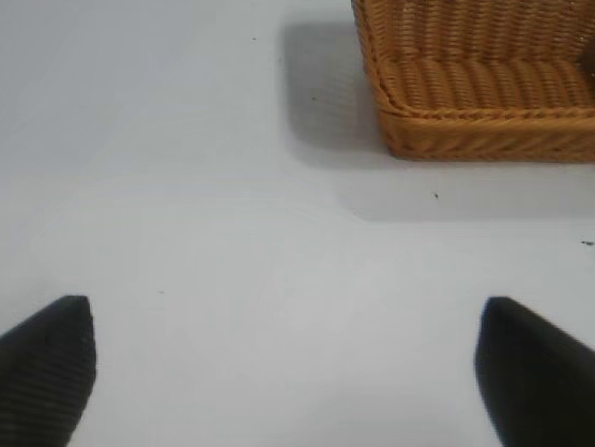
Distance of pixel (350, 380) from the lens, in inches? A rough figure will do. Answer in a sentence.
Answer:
Seen from the camera, pixel (350, 380) lies at a depth of 14 in.
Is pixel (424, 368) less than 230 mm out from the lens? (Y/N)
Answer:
N
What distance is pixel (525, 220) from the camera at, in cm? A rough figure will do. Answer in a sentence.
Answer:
Measured from the camera, pixel (525, 220) is 43 cm away.
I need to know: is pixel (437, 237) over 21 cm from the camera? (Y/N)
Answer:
Y
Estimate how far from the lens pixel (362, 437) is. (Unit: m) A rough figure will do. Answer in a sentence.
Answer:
Seen from the camera, pixel (362, 437) lies at a depth of 0.32 m.
